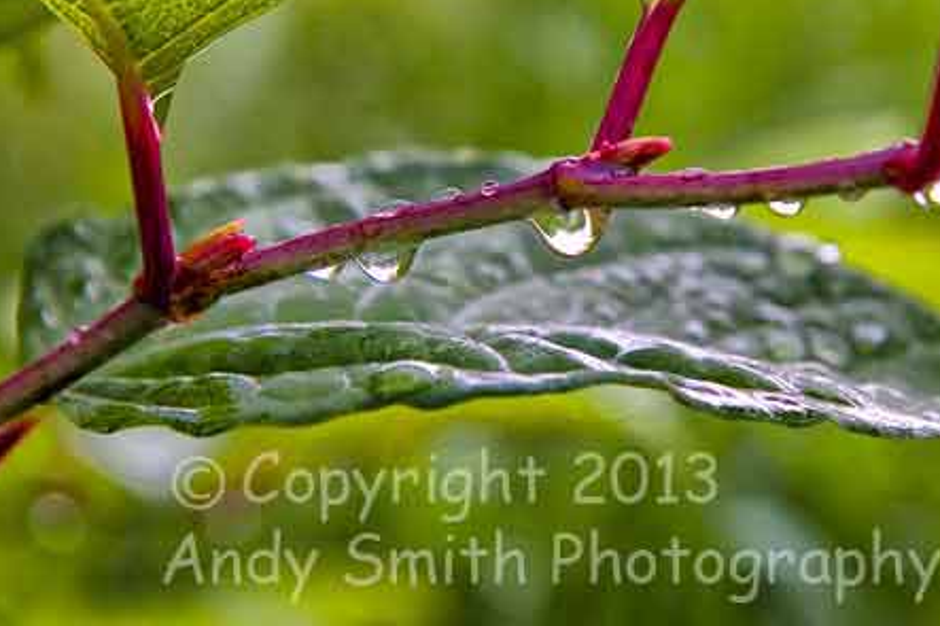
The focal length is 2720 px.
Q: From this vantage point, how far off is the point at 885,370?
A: Roughly 0.231 meters
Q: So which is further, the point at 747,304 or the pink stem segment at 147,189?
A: The point at 747,304
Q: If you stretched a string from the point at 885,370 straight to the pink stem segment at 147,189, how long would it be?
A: Roughly 0.069 meters
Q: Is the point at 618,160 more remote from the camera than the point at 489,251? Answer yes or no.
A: No
